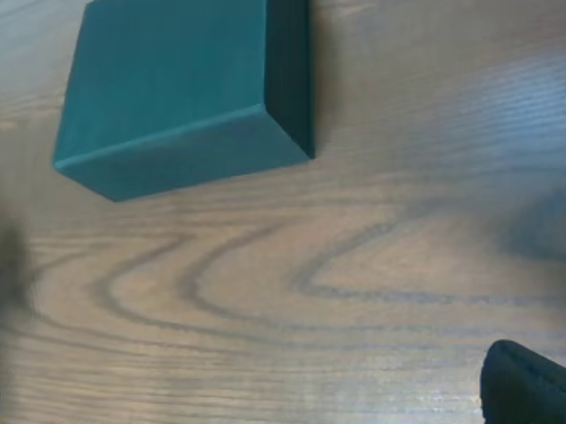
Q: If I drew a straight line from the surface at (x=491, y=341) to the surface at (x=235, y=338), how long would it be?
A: It comes to 16.8 centimetres.
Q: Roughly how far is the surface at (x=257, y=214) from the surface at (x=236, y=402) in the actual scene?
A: Looks like 13.9 centimetres.
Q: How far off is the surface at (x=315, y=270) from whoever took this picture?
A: It's 36.3 centimetres away.
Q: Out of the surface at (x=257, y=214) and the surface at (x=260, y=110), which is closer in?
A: The surface at (x=260, y=110) is nearer.
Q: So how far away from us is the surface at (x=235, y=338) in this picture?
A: Around 37.2 centimetres.
